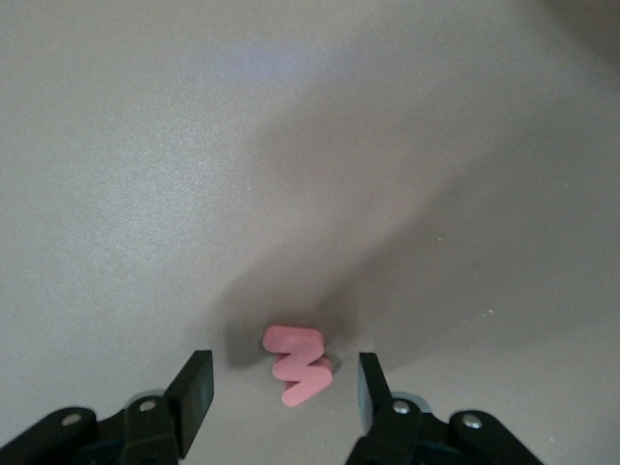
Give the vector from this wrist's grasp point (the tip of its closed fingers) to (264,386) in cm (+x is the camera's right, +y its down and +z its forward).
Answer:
(-1.1, 0.9, 0.6)

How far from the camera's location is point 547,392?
16.5 cm

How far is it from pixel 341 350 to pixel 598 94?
141mm

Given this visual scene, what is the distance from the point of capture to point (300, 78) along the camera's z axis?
14.0 cm

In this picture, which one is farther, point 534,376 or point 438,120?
point 534,376

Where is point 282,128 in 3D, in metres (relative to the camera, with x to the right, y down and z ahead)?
(-0.012, -0.041, 0.145)

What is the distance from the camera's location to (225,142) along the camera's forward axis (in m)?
0.147

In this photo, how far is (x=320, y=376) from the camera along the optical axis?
0.161m

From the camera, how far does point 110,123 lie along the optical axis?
147mm

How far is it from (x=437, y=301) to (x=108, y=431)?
12.6cm

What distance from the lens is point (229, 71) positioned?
141 millimetres

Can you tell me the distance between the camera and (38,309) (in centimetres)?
16.6

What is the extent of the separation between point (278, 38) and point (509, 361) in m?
0.163

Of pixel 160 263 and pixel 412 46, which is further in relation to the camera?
pixel 160 263

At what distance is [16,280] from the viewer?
0.535ft

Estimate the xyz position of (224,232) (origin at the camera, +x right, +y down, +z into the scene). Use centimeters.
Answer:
(-3.6, -0.1, 15.4)

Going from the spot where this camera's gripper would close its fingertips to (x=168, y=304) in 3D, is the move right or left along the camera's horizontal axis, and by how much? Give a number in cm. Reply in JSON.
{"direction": "left", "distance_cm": 5.2}

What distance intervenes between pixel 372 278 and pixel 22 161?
0.151m

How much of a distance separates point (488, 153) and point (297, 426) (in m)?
0.145

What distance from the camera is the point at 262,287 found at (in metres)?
0.159

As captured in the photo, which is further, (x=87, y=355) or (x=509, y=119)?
(x=87, y=355)

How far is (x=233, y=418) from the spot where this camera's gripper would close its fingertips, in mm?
38

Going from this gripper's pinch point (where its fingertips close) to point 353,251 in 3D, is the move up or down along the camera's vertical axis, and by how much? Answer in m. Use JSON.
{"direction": "up", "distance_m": 0.053}

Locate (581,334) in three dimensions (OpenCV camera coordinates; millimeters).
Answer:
(115, 43, 158)

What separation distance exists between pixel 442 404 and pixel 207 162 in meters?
0.147
